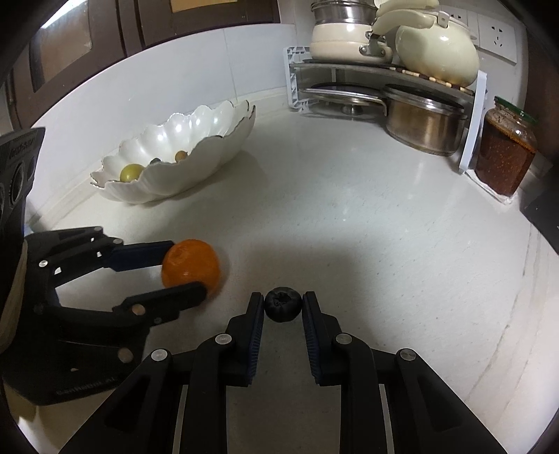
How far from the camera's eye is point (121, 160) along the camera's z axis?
0.30 metres

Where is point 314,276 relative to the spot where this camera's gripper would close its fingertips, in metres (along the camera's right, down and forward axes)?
(0.023, -0.009, 0.030)

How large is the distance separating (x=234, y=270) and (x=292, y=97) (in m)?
0.43

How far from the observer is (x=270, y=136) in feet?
1.17

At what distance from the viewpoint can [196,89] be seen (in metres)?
0.36

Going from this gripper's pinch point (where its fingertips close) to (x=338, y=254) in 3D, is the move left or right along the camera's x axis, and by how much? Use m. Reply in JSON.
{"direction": "right", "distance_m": 0.044}

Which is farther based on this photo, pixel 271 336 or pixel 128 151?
pixel 128 151

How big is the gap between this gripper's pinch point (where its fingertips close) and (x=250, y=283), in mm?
41

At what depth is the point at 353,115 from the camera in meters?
0.42

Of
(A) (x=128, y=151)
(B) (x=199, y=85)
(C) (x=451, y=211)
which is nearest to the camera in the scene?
(C) (x=451, y=211)

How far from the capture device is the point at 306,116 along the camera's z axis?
429mm

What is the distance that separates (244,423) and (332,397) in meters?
0.06

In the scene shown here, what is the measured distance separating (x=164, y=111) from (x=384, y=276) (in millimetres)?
493

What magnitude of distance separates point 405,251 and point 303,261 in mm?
89

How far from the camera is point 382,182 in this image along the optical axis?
23.2 cm

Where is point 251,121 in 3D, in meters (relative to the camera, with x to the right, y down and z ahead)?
(-0.042, -0.162, 0.259)

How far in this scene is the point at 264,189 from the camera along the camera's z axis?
0.796ft

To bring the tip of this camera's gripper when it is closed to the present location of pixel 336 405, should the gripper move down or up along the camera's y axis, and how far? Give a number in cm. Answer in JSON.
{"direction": "down", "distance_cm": 6.1}

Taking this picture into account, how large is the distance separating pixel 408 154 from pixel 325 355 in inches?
13.04

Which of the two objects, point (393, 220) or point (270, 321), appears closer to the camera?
point (270, 321)

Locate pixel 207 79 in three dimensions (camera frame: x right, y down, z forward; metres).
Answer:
(-0.165, -0.351, 0.352)

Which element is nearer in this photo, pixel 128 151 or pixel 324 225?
pixel 324 225

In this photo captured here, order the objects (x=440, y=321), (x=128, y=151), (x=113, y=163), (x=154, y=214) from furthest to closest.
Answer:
(x=128, y=151) > (x=113, y=163) > (x=154, y=214) > (x=440, y=321)

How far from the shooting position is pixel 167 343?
5.15 inches

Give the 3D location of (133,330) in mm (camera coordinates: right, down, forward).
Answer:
(-70, 42, 77)

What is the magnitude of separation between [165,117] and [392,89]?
446 millimetres

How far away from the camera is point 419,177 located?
9.25 inches
